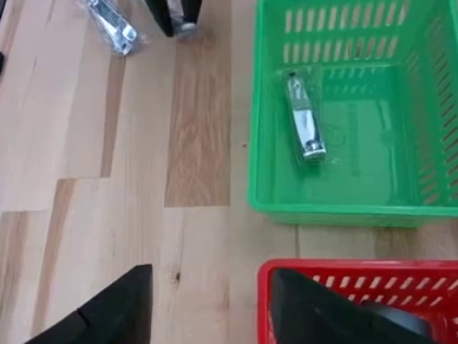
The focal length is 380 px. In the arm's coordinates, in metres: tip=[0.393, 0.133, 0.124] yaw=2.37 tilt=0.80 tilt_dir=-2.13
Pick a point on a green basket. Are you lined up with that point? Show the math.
Green basket: pixel (380, 50)
Going straight down, the gripper lands at: (240, 332)
Error right in the image ≈ 0.111 m
Error up in the image ≈ 0.185 m
Image right, in the arm's axes = (cos(yaw), sin(yaw)) = (cos(2.37), sin(2.37)) = (-0.717, 0.697)
Image up, in the arm's axes = (-sin(yaw), cos(yaw)) = (-0.697, -0.717)
Move = error right × image right + error up × image up = 0.111 × (-0.717, 0.697) + 0.185 × (-0.697, -0.717) = (-0.209, -0.055) m
New position = tip + move = (0.393, 0.133) + (-0.209, -0.055) = (0.184, 0.078) m
Length of the move = √((-0.209)² + (-0.055)²) = 0.216 m
Lined up (within 0.02 m)? 0.216 ≥ 0.02, so no
